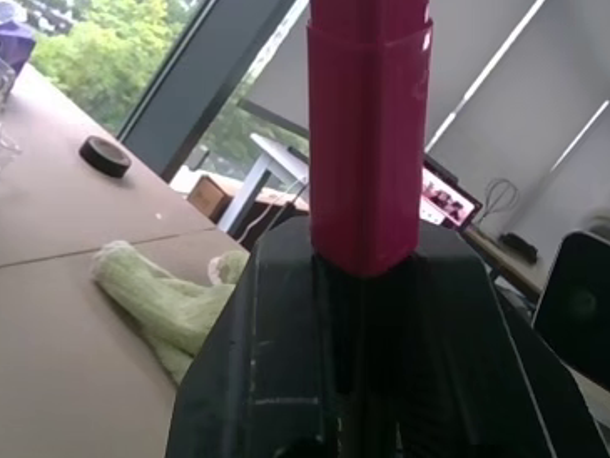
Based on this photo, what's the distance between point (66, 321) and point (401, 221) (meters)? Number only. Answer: 0.371
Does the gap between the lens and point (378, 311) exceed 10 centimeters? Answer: no
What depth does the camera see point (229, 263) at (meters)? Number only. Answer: 0.552
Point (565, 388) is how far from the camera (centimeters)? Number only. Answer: 6.4
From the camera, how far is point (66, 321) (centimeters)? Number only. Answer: 40.4
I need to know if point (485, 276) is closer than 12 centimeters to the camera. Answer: yes
